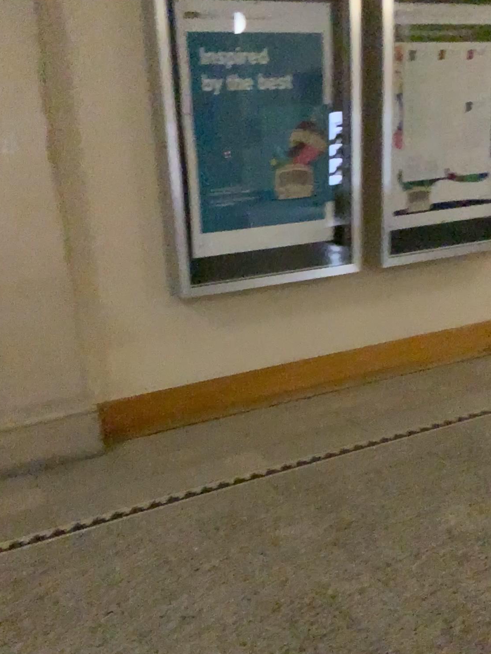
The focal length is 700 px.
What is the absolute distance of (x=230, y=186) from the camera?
3.61m

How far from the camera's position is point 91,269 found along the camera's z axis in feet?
11.2

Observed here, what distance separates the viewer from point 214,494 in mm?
3025

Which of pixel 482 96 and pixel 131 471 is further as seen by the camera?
pixel 482 96

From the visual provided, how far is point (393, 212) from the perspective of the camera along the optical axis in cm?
411

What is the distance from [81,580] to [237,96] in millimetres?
2359

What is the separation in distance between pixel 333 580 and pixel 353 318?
209 centimetres

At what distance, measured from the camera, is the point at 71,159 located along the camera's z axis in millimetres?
3260

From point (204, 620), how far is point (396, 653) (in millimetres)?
605

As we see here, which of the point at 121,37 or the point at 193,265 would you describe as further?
the point at 193,265

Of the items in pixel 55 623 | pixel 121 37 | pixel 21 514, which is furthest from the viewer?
pixel 121 37

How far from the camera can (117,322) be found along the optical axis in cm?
355

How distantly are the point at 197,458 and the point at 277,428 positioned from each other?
515mm

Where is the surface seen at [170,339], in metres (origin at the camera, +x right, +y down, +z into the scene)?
(-0.39, 0.06, 3.71)

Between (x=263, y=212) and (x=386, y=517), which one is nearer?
(x=386, y=517)

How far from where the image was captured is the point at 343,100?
383 centimetres

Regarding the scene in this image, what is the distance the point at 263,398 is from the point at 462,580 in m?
1.83

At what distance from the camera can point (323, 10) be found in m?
3.63

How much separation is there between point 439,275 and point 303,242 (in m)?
1.08

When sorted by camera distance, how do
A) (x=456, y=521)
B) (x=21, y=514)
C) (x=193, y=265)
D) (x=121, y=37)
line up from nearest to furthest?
(x=456, y=521) < (x=21, y=514) < (x=121, y=37) < (x=193, y=265)

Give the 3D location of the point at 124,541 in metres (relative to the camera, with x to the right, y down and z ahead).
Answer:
(-0.47, 0.83, 2.70)

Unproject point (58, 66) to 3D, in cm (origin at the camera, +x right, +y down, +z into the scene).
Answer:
(-82, -114, 311)

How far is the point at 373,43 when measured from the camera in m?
3.82
